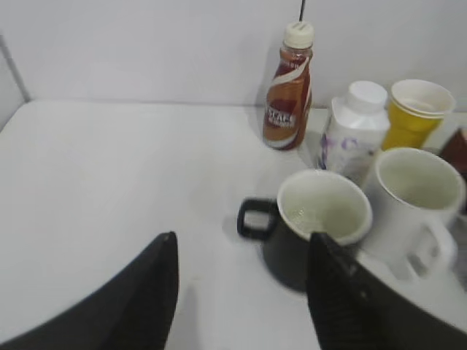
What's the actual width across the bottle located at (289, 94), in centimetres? About 4.5 centimetres.
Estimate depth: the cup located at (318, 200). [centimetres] About 35.7 centimetres.
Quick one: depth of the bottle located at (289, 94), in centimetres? About 42.2 centimetres.
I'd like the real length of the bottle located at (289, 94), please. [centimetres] About 15.7 centimetres.
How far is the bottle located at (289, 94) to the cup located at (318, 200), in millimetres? About 136 millimetres.
